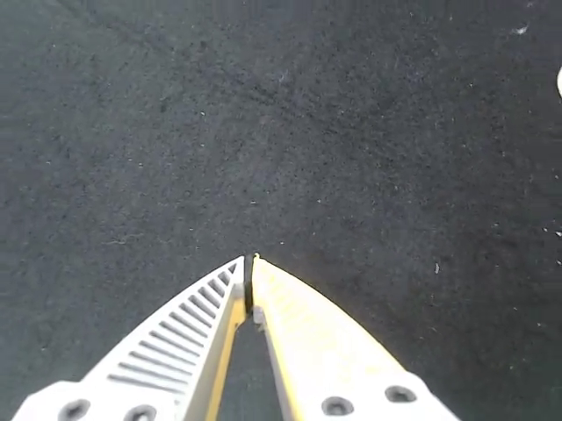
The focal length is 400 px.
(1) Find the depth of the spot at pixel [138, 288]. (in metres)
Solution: roughly 0.19 m
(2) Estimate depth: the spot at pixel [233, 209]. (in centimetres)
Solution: roughly 20 cm
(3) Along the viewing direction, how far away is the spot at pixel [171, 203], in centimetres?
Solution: roughly 20 cm
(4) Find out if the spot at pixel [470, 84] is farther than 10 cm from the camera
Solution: yes
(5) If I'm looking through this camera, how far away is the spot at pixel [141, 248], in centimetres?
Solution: roughly 19 cm
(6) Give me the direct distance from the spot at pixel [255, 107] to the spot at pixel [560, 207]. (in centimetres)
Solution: roughly 18 cm
